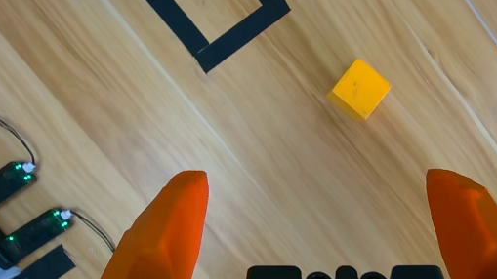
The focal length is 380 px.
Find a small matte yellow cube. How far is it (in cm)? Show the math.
Pixel: (362, 88)
Endpoints: (344, 110), (375, 71)
Span in the image = √((375 - 344)² + (110 - 71)²) = 50 px
Real span ≈ 4.4 cm
Depth = focal length × real span / span in the image = 380 × 4.4 / 50 = 33.4 cm
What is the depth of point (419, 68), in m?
0.386
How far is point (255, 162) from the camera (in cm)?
36.8
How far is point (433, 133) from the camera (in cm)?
39.1
